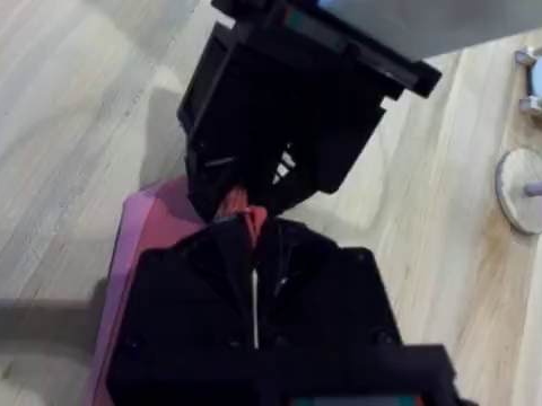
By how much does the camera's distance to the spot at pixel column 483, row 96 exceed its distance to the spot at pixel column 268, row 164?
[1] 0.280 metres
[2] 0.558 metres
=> 1
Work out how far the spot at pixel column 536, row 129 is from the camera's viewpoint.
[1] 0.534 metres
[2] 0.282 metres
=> 1
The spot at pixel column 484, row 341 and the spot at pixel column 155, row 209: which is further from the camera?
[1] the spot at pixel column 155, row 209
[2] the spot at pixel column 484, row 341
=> 2
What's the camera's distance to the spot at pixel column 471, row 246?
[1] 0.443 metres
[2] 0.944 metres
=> 1
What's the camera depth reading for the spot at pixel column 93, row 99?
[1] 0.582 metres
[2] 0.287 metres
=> 2
